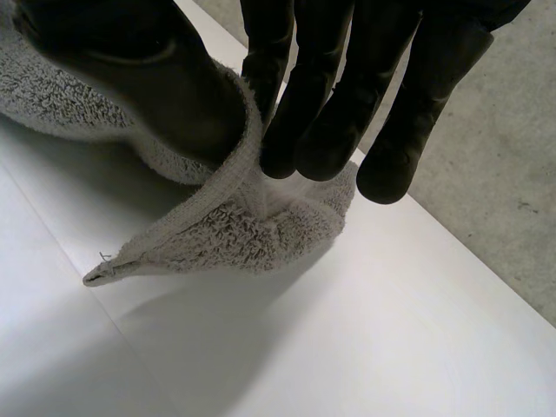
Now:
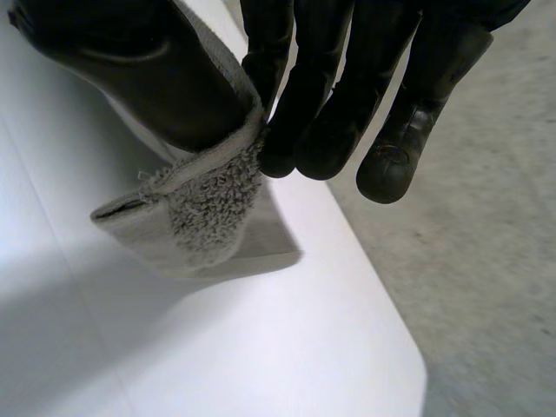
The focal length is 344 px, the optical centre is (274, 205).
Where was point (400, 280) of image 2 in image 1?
[519, 264]
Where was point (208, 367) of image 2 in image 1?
out of view
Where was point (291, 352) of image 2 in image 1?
[450, 395]
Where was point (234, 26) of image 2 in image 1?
[242, 47]
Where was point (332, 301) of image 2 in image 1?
[460, 310]
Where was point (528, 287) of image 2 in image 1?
out of view
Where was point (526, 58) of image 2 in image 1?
out of view
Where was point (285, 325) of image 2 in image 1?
[427, 359]
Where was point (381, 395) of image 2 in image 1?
out of view
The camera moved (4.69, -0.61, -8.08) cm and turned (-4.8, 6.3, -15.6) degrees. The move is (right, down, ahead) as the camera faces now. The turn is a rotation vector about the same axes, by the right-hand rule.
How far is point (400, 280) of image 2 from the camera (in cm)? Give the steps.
Same point in image 1: (519, 264)
Lens distortion: small
With the camera's turn undone = (519, 264) rotated by (4.8, -6.3, 15.6) degrees = (444, 286)
Parallax in x = 444 - 400 = 44 px
Pixels from centre = 444 - 274 = 170 px
Depth = (focal length · move right - pixels from centre · move ahead) / parallax = (344 · 4.69 - 170 · (-8.08)) / 44 = (1613.36 - (-1373.6)) / 44 = 2986.96 / 44 = 67.9 cm
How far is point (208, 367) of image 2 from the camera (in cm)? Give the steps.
Same point in image 1: out of view, so can't triangulate
Estimated depth ≈ 28.0 cm
